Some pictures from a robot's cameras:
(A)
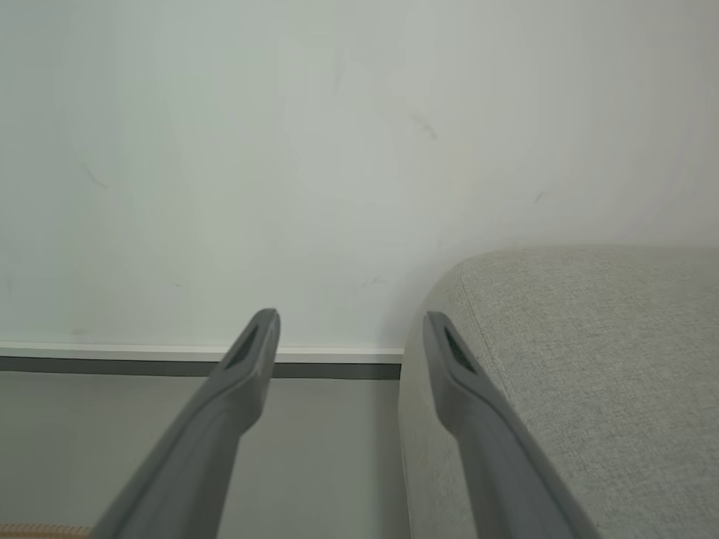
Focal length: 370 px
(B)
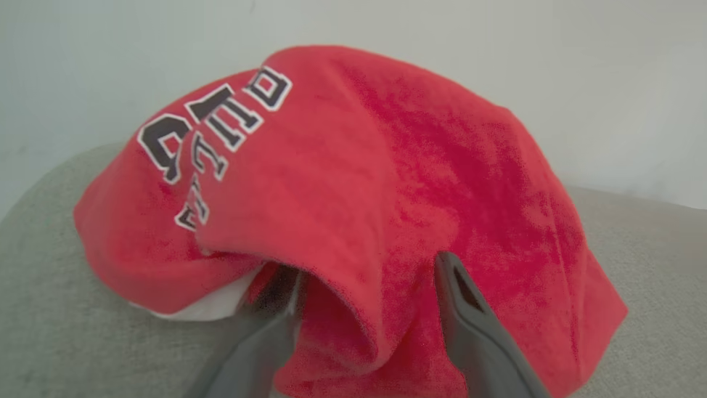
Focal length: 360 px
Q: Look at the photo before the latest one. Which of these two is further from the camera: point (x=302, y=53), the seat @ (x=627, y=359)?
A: Point (x=302, y=53).
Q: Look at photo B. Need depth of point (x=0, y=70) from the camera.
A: 277 millimetres.
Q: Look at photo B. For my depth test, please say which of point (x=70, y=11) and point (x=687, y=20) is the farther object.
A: Point (x=687, y=20).
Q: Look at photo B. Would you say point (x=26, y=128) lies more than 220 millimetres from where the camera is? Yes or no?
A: Yes.
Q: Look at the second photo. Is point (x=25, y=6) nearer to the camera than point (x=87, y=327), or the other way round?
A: Point (x=87, y=327).
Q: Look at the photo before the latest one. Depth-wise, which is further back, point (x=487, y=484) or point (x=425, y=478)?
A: Point (x=425, y=478).
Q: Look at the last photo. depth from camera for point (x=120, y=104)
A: 314 millimetres.
